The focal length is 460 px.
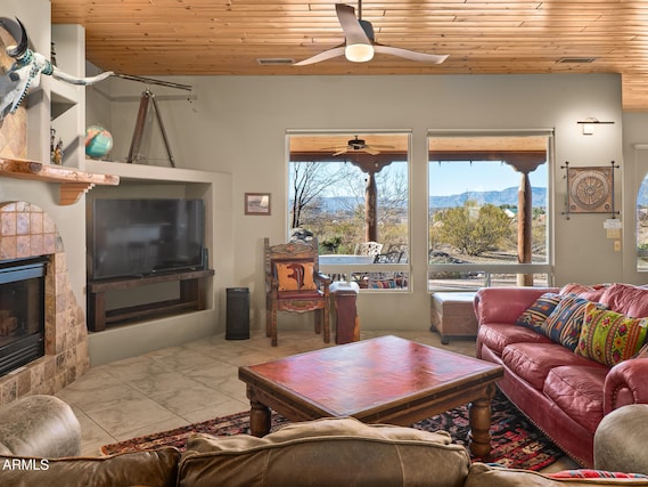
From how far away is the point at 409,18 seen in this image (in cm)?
379

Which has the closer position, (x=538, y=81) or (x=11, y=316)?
(x=11, y=316)

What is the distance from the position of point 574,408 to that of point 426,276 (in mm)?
3213

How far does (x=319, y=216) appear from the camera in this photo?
5.70 m

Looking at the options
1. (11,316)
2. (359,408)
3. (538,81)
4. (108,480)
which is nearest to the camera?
(108,480)

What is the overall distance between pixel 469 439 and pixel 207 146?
421 centimetres

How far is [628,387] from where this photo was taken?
1.98m

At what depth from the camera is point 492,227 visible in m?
5.61

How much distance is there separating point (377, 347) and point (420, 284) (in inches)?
104

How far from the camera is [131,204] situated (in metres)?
4.50

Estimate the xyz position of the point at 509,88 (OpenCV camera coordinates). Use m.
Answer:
(2.15, -1.79, 5.33)

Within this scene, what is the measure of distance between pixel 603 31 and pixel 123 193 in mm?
4966

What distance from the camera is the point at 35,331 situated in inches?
136

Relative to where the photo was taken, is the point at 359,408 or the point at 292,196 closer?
the point at 359,408

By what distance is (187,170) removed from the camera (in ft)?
16.0

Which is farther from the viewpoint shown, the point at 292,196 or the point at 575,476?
the point at 292,196

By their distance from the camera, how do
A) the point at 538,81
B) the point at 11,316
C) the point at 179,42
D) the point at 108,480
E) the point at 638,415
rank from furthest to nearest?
the point at 538,81 > the point at 179,42 > the point at 11,316 > the point at 638,415 > the point at 108,480

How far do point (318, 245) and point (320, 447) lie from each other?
15.9ft

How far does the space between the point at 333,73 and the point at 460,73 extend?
1458mm

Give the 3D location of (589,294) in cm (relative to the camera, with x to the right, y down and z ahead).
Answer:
(196, 38, 339)

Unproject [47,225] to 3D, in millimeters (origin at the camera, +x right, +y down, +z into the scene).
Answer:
(-2050, -135, 3473)

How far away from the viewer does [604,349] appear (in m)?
2.62

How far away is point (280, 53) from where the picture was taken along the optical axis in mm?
4605
